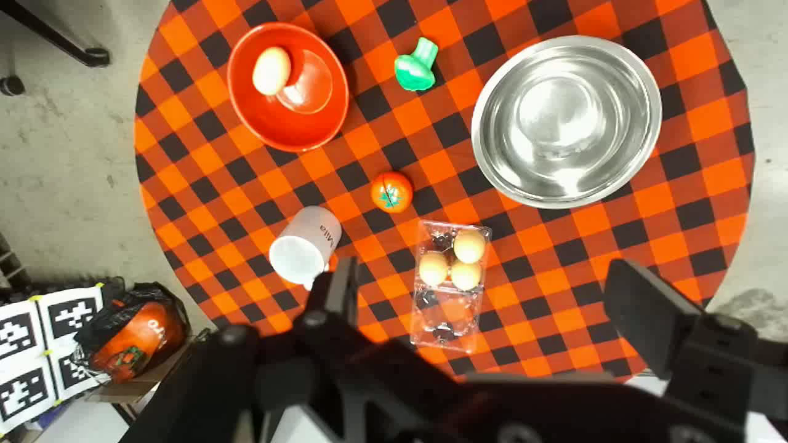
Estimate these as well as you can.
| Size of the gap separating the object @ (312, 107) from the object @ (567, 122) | 0.158 m |
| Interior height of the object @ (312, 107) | 0.054 m |
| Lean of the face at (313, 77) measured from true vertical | 89° |
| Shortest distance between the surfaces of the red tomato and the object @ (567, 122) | 0.111 m |
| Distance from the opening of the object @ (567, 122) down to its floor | 0.075 m |
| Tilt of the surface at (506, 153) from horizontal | 64° |
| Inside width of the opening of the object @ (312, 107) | 0.147 m |
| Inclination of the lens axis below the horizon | 59° |
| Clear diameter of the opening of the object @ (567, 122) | 0.181 m |
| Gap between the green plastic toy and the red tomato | 0.117 m |
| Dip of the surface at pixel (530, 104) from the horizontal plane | 2° |
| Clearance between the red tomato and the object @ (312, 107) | 0.082 m |
